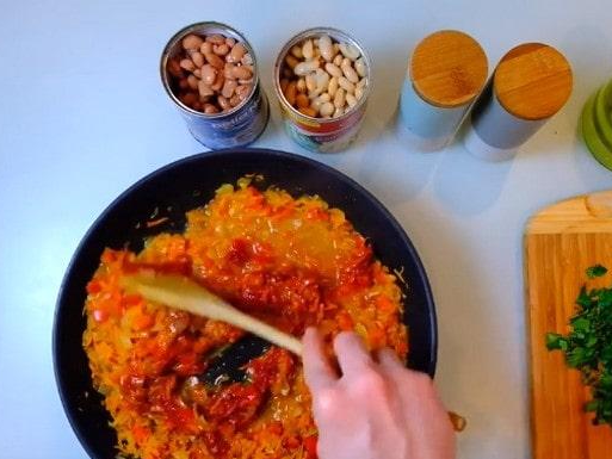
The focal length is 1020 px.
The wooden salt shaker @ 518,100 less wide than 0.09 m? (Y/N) Y
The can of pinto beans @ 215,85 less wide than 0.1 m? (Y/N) Y
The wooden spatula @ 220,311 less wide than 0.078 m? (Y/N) Y
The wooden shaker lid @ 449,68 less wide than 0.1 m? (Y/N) Y
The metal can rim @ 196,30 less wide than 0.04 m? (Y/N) N
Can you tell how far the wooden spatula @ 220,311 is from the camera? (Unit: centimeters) Its depth is about 77 cm.
